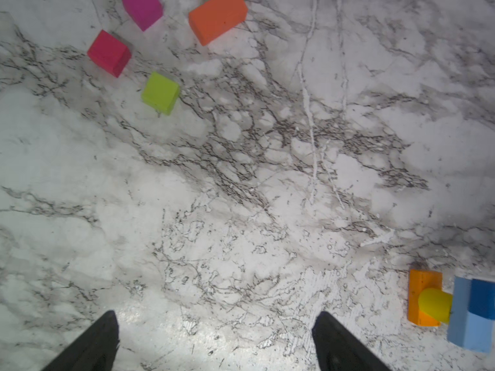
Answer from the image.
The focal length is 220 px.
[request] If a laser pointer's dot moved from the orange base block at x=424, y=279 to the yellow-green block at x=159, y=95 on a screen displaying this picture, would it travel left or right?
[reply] Left
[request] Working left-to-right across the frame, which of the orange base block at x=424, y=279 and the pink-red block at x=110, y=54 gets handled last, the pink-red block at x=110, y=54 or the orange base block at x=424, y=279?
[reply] The orange base block
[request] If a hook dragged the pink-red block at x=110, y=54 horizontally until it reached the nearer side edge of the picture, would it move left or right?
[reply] Left
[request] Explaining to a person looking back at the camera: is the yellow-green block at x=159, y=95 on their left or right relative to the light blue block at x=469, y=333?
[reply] Right
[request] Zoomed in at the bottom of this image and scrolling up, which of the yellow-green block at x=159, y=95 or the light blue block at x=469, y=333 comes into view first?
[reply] The light blue block
